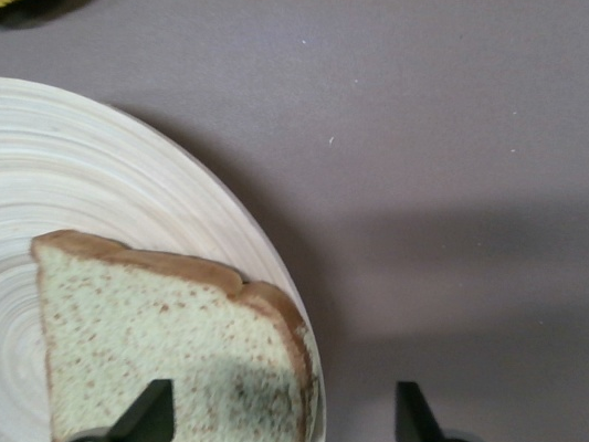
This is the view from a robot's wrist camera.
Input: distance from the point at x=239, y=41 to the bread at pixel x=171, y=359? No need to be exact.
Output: 6 in.
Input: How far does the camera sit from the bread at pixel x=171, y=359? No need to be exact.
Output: 8 in.
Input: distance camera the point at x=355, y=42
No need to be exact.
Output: 8 in.
